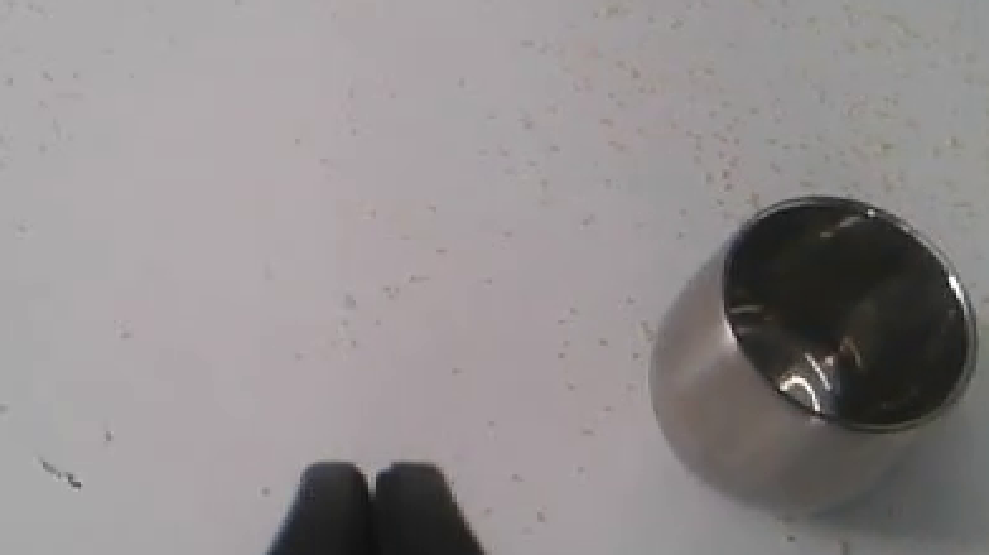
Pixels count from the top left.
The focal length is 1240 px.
Question: Give me the width of the small steel cup, please. In mm, please.
Answer: 88 mm

